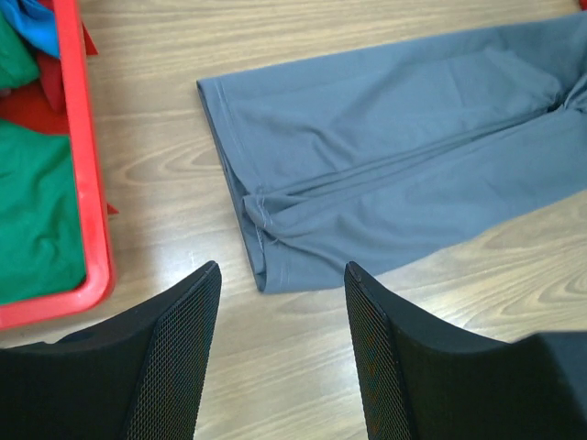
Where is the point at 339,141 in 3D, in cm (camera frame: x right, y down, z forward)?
(4.2, -7.8, 34.0)

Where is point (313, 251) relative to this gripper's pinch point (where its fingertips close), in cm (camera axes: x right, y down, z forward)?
(2.1, 0.5, 16.3)

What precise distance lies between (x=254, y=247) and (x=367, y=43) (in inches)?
9.84

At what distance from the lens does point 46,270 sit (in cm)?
26.5

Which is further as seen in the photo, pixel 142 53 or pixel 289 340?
pixel 142 53

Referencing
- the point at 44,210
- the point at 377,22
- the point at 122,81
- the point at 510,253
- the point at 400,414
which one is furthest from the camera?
the point at 377,22

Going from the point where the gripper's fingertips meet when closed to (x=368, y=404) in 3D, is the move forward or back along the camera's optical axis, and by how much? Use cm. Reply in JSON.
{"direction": "back", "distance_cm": 4.7}

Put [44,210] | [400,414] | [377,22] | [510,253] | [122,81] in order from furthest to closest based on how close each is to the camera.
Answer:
[377,22] → [510,253] → [122,81] → [44,210] → [400,414]

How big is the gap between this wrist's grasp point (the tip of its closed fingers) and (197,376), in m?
0.052

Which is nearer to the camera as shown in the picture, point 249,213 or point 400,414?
point 400,414

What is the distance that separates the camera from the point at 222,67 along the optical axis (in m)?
0.342

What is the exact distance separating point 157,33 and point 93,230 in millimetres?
219

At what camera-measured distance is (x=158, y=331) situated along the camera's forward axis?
0.083 meters

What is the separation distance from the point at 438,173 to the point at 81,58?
1.037 ft

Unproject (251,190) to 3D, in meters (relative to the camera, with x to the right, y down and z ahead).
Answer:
(-0.038, -0.029, 0.307)

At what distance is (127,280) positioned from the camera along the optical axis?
0.953 feet

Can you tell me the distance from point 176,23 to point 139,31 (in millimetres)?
35

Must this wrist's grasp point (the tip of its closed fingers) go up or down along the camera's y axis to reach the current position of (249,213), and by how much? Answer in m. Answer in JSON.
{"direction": "up", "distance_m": 0.027}

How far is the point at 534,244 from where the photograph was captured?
36.9 centimetres

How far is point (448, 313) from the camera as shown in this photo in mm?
337

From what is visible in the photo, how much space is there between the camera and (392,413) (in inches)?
3.03

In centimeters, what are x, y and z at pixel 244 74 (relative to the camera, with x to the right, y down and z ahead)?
(-4.9, -14.3, 34.0)

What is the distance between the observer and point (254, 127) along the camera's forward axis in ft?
1.085

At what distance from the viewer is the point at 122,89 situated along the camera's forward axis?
0.320 meters

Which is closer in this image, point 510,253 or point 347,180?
point 347,180

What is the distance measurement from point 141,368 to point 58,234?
246 millimetres

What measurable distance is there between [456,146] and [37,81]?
0.391 metres
